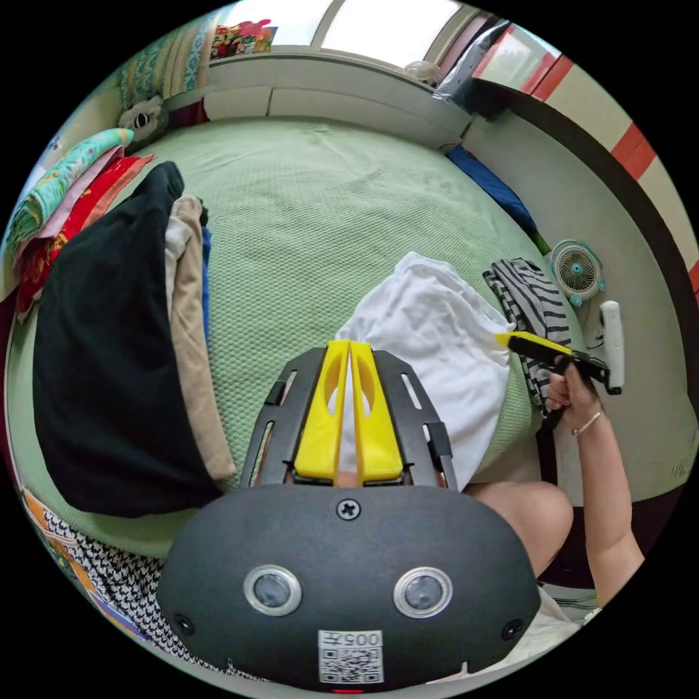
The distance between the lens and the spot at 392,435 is 0.074 metres.
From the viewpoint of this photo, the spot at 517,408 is 0.328 metres away.
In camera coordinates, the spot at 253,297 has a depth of 0.267 metres.
